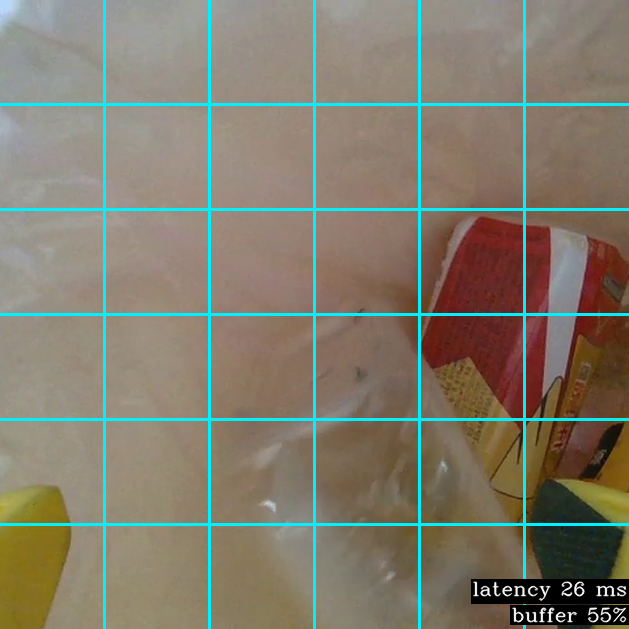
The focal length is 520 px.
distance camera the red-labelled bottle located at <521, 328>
187 mm

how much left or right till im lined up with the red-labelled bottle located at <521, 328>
82 mm to the right

